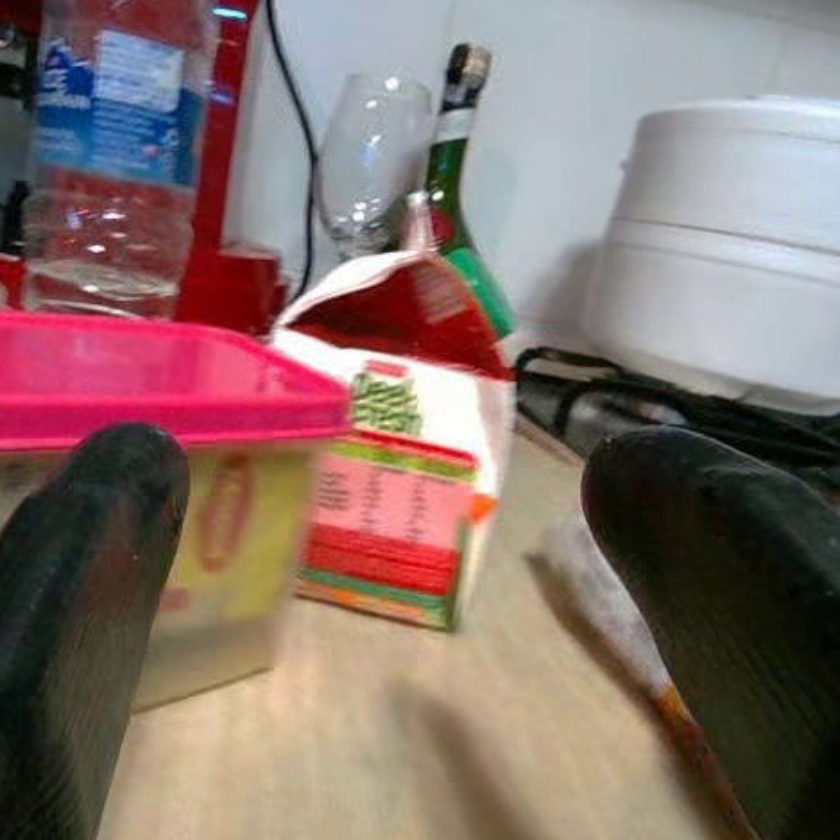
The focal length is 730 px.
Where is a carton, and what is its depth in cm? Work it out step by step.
Location: (407, 466)
Edges: (381, 253), (420, 626)
Size in pixels = sqrt((420 - 381)**2 + (626 - 253)**2) = 375 px
Actual size ~ 9.6 cm
Distance = focal length * actual size / size in pixels = 730 * 9.6 / 375 = 18.7 cm
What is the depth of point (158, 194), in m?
0.275
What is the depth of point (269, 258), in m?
0.494
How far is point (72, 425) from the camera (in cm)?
11.0
